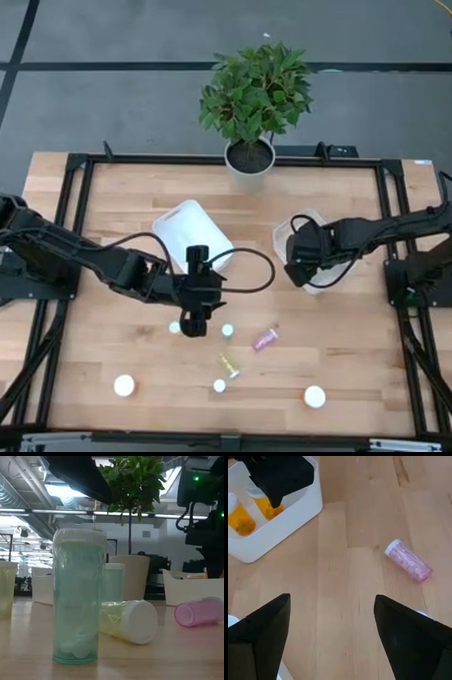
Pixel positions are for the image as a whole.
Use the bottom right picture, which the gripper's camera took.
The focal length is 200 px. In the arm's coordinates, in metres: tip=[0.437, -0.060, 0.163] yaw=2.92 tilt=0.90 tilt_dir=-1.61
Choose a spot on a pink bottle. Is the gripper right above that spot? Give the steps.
Pink bottle: at (408, 562)
Spot straight below the gripper: (353, 651)
Gap right in the picture ≈ 0.082 m
Gap up in the picture ≈ 0.103 m
Picture right, in the arm's axes = (cos(yaw), sin(yaw)) = (cos(2.92), sin(2.92)) = (-0.976, 0.220)
Picture up, in the arm's axes = (-sin(yaw), cos(yaw)) = (-0.220, -0.976)
Move = gap right · picture right + gap up · picture up = 0.082 · (-0.976, 0.220) + 0.103 · (-0.220, -0.976) = (-0.103, -0.082) m
Target = tip + move = (0.437, -0.060) + (-0.103, -0.082) = (0.334, -0.142) m
Distance to move = √((-0.103)² + (-0.082)²) = 0.132 m
Lined up (within 0.02 m)? 0.132 ≥ 0.02, so no
